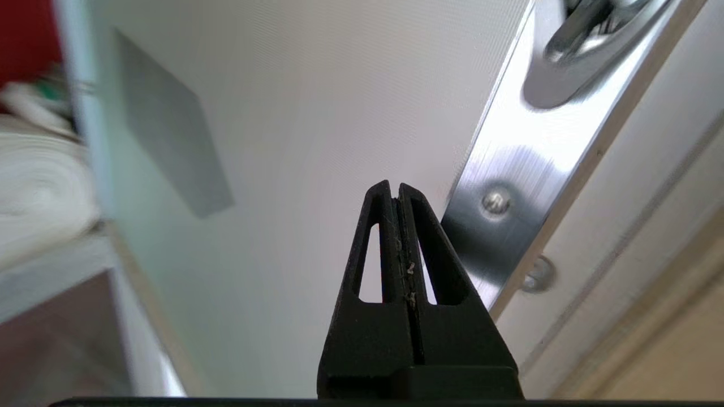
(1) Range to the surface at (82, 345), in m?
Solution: 0.708 meters
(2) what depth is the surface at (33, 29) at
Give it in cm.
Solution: 57.3 centimeters
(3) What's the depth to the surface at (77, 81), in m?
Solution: 0.519 meters
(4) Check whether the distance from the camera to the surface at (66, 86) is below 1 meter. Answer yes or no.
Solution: yes
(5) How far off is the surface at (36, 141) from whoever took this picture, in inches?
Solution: 21.0 inches
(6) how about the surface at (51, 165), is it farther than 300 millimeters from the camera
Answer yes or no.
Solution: yes
